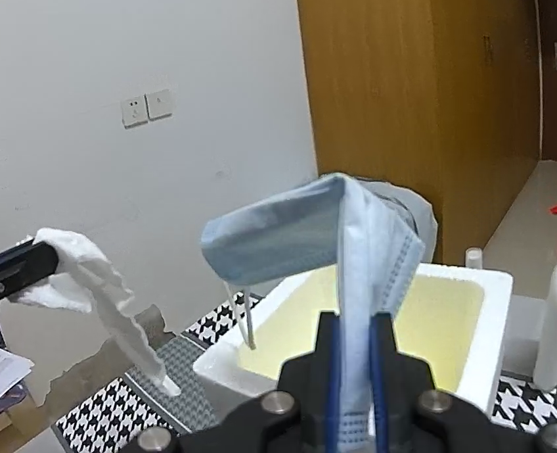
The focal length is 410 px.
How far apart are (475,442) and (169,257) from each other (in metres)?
1.319

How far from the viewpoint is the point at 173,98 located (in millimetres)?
1224

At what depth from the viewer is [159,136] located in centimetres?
121.8

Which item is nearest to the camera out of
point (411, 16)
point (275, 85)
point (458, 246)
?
point (411, 16)

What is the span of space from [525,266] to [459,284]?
1841mm

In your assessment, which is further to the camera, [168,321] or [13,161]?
[168,321]

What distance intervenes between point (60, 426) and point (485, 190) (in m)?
2.035

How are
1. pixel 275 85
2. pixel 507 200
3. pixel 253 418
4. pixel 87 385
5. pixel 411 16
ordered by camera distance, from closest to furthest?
pixel 253 418, pixel 87 385, pixel 411 16, pixel 275 85, pixel 507 200

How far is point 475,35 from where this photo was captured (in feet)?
4.922

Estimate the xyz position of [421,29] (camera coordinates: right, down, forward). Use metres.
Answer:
(0.469, -0.683, 1.208)

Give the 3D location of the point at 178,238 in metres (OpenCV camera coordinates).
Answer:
(-0.338, 0.042, 1.334)

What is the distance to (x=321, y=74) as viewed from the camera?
5.182ft

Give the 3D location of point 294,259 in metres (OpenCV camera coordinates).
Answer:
(0.007, 0.014, 0.170)

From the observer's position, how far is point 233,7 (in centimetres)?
129.7

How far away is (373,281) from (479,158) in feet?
6.149

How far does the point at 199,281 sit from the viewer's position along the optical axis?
141.7 cm

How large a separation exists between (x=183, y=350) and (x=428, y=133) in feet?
3.873

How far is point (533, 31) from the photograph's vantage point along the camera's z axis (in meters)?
2.556

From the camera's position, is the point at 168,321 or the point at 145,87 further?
the point at 168,321

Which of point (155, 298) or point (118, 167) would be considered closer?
point (118, 167)

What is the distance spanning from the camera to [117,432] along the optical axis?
0.399 meters

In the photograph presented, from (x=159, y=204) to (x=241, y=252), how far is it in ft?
3.762

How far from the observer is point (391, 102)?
1413 mm
